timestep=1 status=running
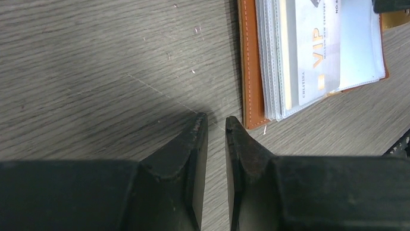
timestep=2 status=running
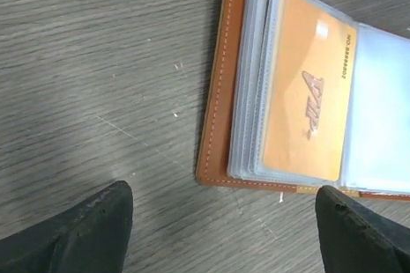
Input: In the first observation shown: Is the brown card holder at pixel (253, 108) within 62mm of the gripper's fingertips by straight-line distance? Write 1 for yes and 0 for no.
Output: 1
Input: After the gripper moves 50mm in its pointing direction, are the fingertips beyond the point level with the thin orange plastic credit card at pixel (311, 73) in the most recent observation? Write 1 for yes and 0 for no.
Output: 0
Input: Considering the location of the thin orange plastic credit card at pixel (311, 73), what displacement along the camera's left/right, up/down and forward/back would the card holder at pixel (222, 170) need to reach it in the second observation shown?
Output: 44mm right, 48mm up, 9mm forward
